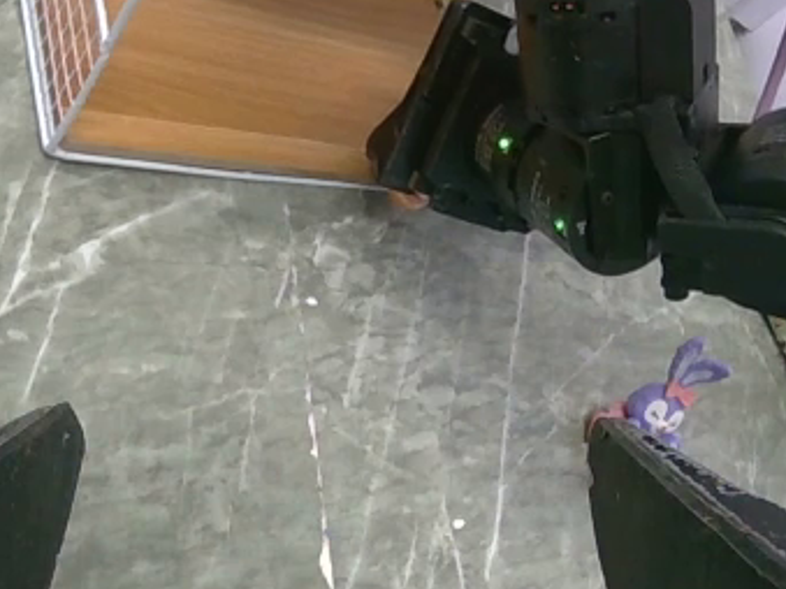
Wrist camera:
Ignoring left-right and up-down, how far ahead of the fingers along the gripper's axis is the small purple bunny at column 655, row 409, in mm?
In the gripper's forward direction, the gap from the tips to the small purple bunny at column 655, row 409 measures 231 millimetres.
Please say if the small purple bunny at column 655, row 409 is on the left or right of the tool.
In the photo, the small purple bunny at column 655, row 409 is found to the right of the gripper.
